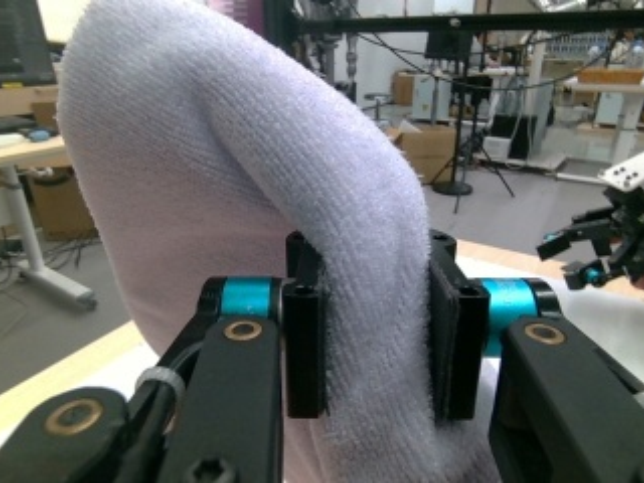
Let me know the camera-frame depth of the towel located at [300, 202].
From the viewpoint of this photo, the towel located at [300, 202] is 8.7 cm away.
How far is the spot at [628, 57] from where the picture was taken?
The distance between the lens and the spot at [628, 57] is 296.6 cm.
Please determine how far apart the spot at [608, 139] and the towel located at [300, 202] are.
Straight-line distance, the spot at [608, 139] to the towel located at [300, 202]: 465.1 cm.
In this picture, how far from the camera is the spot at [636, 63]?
The spot at [636, 63] lies at roughly 292.9 cm from the camera.
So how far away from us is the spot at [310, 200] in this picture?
The camera sees the spot at [310, 200] at a depth of 8.7 cm.
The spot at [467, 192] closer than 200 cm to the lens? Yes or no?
No.
